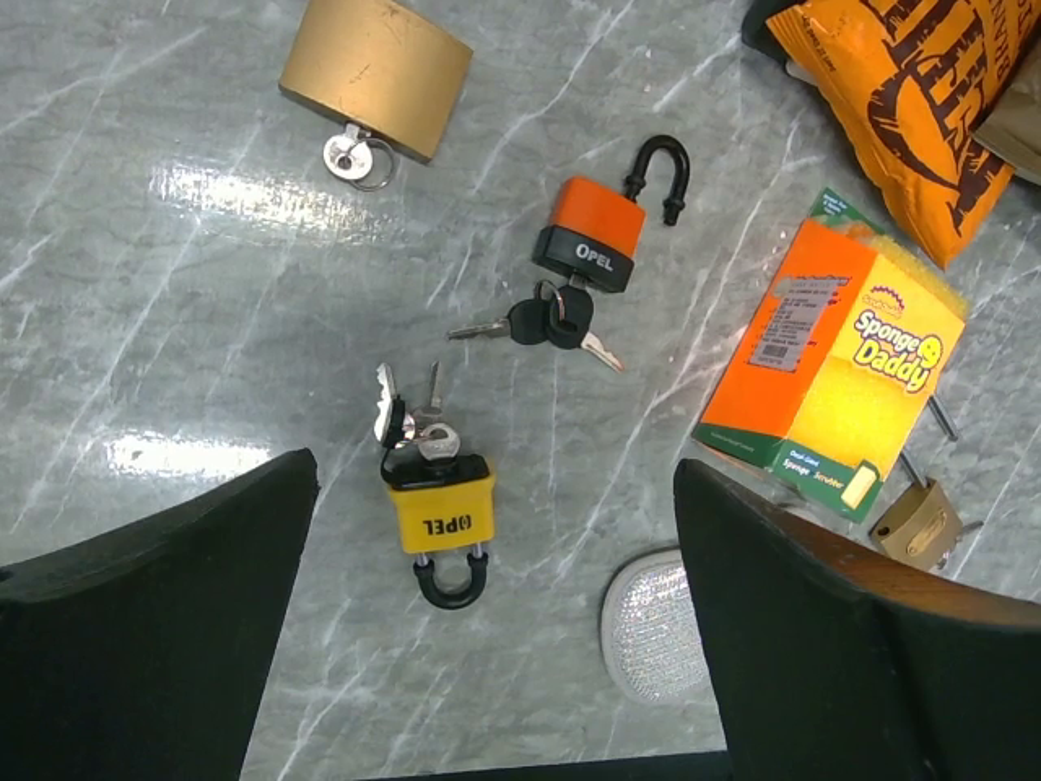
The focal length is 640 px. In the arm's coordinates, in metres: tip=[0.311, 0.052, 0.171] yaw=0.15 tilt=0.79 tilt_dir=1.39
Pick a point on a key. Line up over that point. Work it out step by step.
Key: at (526, 318)
Going straight down, the gripper lands at: (401, 385)
Offset right in the picture ≈ 0.060 m
Offset up in the picture ≈ 0.032 m
Picture right, in the arm's axes = (cos(yaw), sin(yaw)) = (cos(0.15), sin(0.15)) = (0.989, 0.149)
Picture up, in the arm's axes = (-sin(yaw), cos(yaw)) = (-0.149, 0.989)
Move = offset right · picture right + offset up · picture up = 0.060 · (0.989, 0.149) + 0.032 · (-0.149, 0.989) = (0.055, 0.041) m
Target = tip + move = (0.311, 0.052) + (0.055, 0.041) = (0.366, 0.093) m
Length of the move = √(0.055² + 0.041²) = 0.069 m
Lined up before the move (within 0.02 m)? 0.069 ≥ 0.02, so no
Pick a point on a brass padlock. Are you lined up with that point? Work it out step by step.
Brass padlock: at (916, 532)
Going straight down, the gripper lands at: (401, 385)
Offset right in the picture ≈ 0.323 m
Offset up in the picture ≈ -0.103 m
Picture right, in the arm's axes = (cos(yaw), sin(yaw)) = (cos(0.15), sin(0.15)) = (0.989, 0.149)
Picture up, in the arm's axes = (-sin(yaw), cos(yaw)) = (-0.149, 0.989)
Move = offset right · picture right + offset up · picture up = 0.323 · (0.989, 0.149) + (-0.103) · (-0.149, 0.989) = (0.335, -0.054) m
Target = tip + move = (0.311, 0.052) + (0.335, -0.054) = (0.646, -0.002) m
Length of the move = √(0.335² + (-0.054)²) = 0.339 m
Lined up (within 0.02 m)? 0.339 ≥ 0.02, so no
